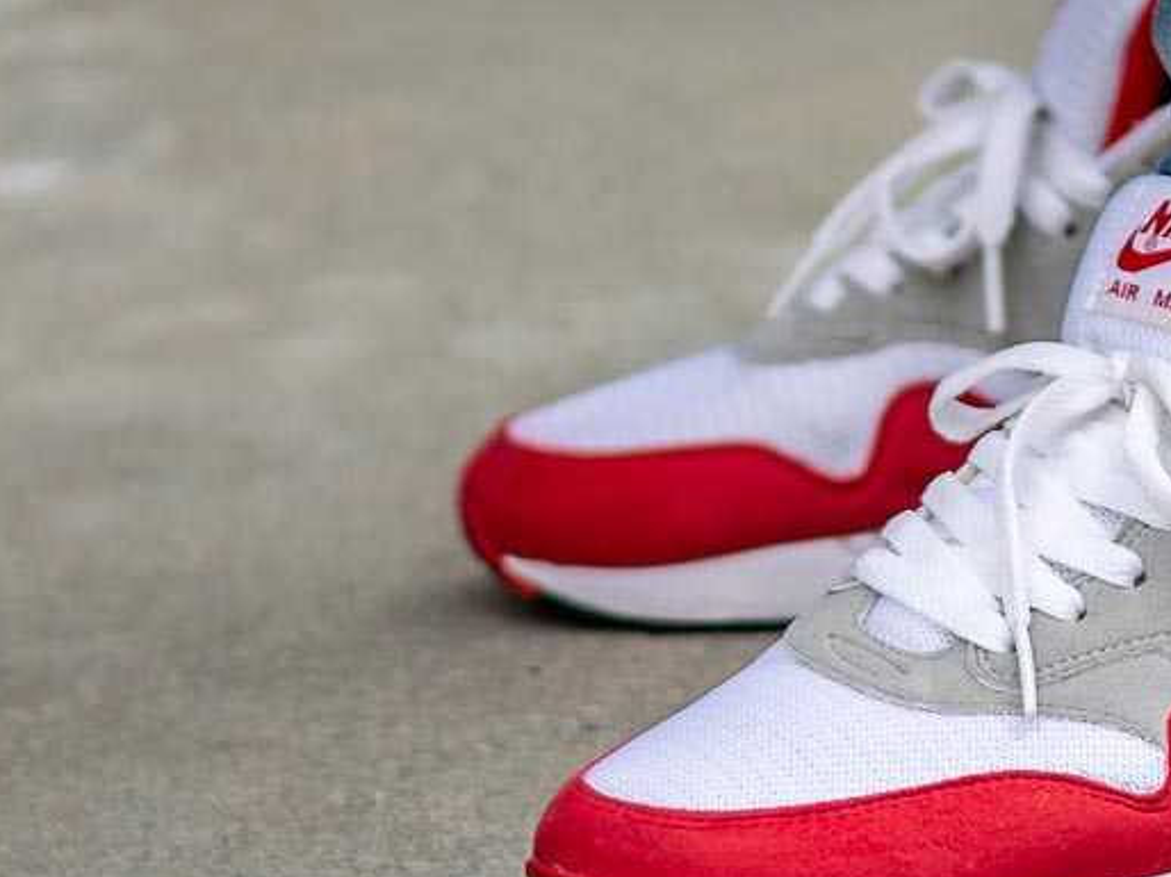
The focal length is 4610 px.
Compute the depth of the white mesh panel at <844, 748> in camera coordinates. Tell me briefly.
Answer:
Somewhere near 855 millimeters.
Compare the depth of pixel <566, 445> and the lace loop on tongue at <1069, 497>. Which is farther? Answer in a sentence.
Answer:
The more distant is pixel <566, 445>.
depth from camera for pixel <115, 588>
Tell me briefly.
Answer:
1132 millimeters, roughly.
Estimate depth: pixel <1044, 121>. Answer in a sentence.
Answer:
Its depth is about 1042 millimeters.
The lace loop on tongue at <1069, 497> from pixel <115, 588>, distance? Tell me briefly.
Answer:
About 350 millimeters, straight-line.
